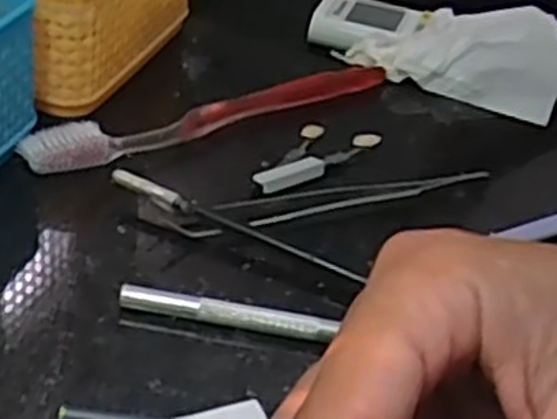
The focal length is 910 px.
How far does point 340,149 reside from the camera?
0.409m

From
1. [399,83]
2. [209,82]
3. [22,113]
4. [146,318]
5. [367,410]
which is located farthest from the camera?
[209,82]

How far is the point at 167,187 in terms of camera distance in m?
0.354

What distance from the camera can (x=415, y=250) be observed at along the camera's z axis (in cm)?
18.8

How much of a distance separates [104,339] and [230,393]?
0.047 metres

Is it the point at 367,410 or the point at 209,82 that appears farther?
the point at 209,82

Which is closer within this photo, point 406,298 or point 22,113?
point 406,298

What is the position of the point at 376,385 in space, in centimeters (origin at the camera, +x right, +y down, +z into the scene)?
(1.7, 3.2, 16.9)

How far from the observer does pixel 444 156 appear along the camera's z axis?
0.425m

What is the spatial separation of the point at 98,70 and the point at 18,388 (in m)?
0.170

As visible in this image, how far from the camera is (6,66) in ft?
1.134

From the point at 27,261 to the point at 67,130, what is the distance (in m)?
0.072

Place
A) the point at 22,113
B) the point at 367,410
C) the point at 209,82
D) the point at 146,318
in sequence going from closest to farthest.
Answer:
the point at 367,410 → the point at 146,318 → the point at 22,113 → the point at 209,82

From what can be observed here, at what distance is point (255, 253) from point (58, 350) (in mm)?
89

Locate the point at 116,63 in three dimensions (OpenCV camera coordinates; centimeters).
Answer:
(-7.5, -6.7, 41.6)

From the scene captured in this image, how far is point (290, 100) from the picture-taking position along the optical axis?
436mm

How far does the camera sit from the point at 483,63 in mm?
474

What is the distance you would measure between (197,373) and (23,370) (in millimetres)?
56

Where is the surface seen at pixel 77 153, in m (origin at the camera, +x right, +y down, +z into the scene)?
(-0.083, -0.023, 0.369)

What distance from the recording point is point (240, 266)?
0.345 m

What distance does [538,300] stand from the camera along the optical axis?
18.3cm

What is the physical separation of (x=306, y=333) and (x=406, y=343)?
0.140 meters
